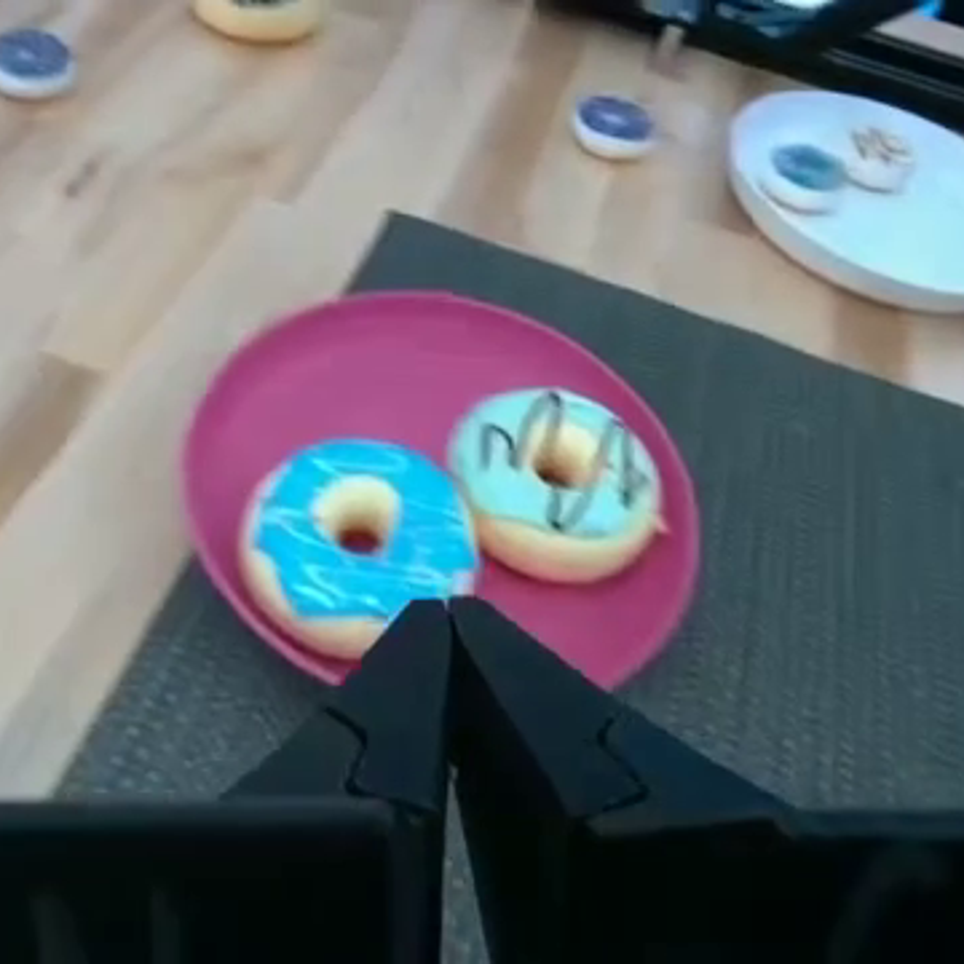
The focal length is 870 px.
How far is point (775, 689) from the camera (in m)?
0.324
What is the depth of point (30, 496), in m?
0.326
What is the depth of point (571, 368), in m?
0.382
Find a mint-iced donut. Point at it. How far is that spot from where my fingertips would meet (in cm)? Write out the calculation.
Where the fingertips would meet: at (453, 643), depth ≈ 11.0 cm
Mint-iced donut: at (555, 467), depth ≈ 33.4 cm
Forward = object depth − fingertip depth = 33.4 − 11.0 = 22.4 cm
Right of the fingertips ≈ 6.0 cm
Down from the fingertips ≈ -2.8 cm
Straight-line distance = √(forward² + right² + down²) = √(22.4² + 6.0² + (-2.8)²) = 23.4 cm
